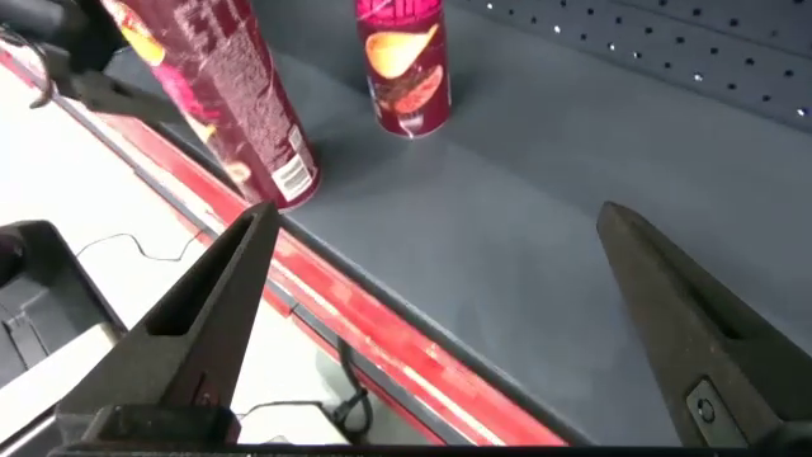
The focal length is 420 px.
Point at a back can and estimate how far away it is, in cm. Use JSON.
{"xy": [406, 64], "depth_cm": 27.7}
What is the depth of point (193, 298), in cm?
8.4
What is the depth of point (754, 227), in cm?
27.6
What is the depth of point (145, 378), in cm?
6.6
